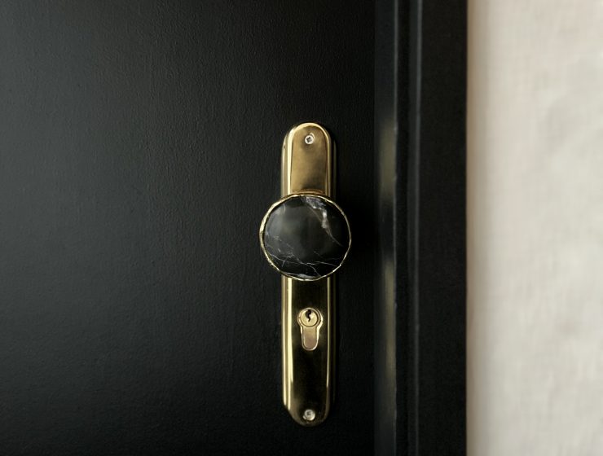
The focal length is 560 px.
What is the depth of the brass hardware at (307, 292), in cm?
51.9
